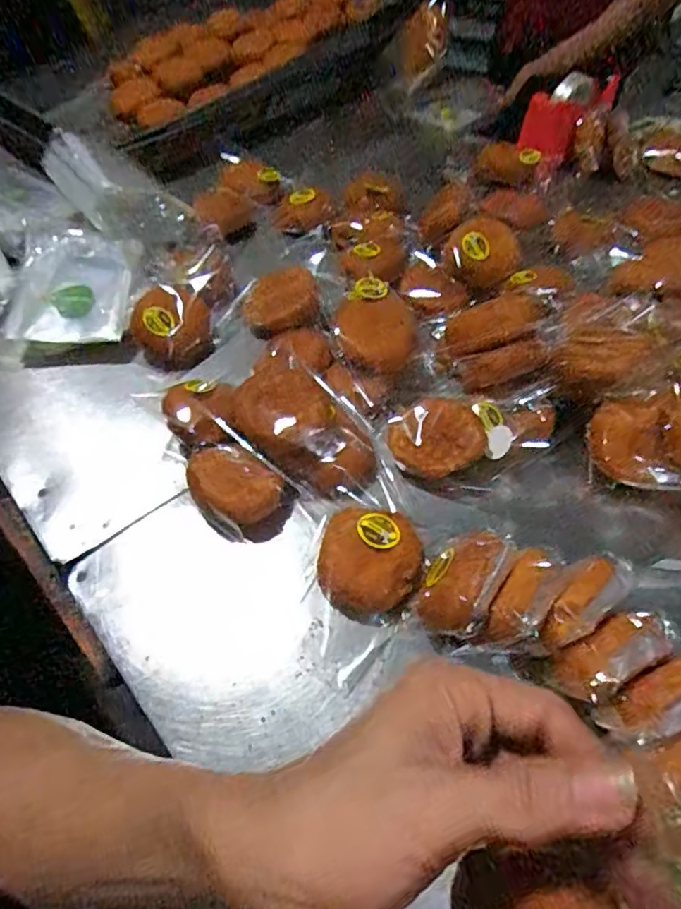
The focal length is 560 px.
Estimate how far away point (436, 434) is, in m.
0.568
